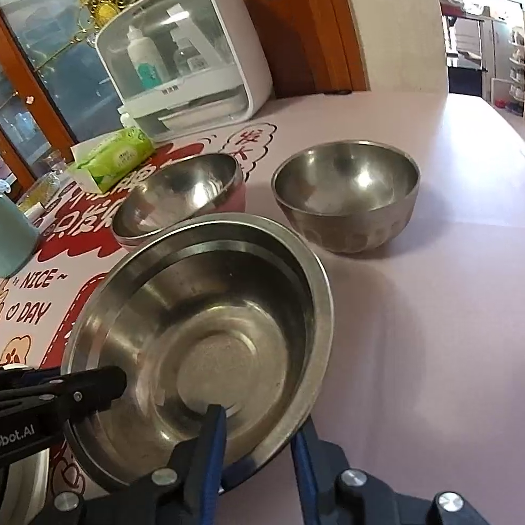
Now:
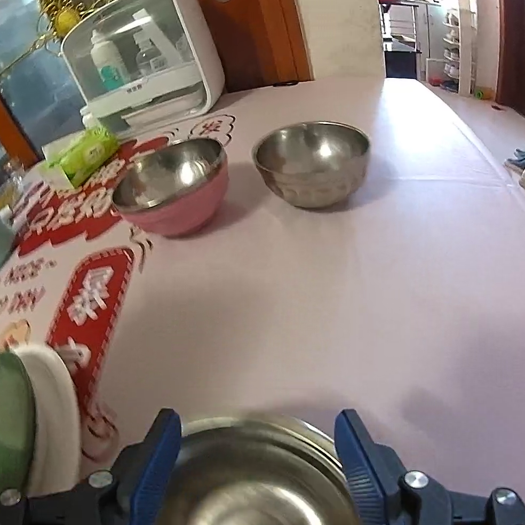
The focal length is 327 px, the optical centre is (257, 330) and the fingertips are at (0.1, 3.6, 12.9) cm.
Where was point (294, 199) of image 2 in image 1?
[318, 242]
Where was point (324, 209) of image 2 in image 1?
[356, 255]
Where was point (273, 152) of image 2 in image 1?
[298, 179]
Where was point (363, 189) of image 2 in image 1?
[408, 230]
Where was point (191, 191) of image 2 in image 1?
[191, 221]
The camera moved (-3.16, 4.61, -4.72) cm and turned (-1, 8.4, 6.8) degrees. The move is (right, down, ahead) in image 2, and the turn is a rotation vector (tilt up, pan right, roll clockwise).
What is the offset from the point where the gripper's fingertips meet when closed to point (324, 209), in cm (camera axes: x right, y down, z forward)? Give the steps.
Same point in image 1: (356, 255)
Lens distortion: too large to triangulate
Depth by eye ≈ 29.4 cm
Right of the camera ≈ 6.4 cm
Down from the camera ≈ -11.6 cm
Offset = (right, down, depth) - fingertips = (6.4, -11.6, 29.4) - (0.1, 3.6, 12.9) = (6.3, -15.2, 16.5) cm
Between the fingers? no
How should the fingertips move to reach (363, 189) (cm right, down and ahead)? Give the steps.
Same point in image 1: (408, 230)
Lens distortion: too large to triangulate
Depth by eye ≈ 29.8 cm
Right of the camera ≈ 10.8 cm
Down from the camera ≈ -14.3 cm
Offset = (right, down, depth) - fingertips = (10.8, -14.3, 29.8) - (0.1, 3.6, 12.9) = (10.7, -17.9, 16.9) cm
Between the fingers? no
